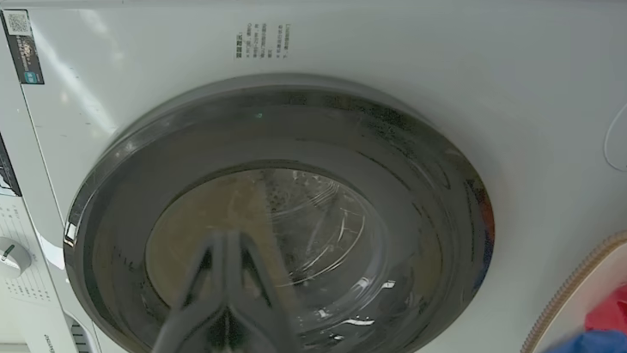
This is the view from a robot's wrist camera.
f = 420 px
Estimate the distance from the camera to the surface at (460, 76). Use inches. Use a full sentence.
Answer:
The image puts the surface at (460, 76) at a depth of 17.1 in.
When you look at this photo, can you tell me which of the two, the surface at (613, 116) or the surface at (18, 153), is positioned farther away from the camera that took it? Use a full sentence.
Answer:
Of the surface at (613, 116) and the surface at (18, 153), the more distant from the viewpoint is the surface at (613, 116).
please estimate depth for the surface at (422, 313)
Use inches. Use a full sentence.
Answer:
The surface at (422, 313) appears at a camera distance of 22.2 in.
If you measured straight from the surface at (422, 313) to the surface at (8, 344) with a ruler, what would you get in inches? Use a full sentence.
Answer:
The surface at (422, 313) and the surface at (8, 344) are 49.6 in apart.
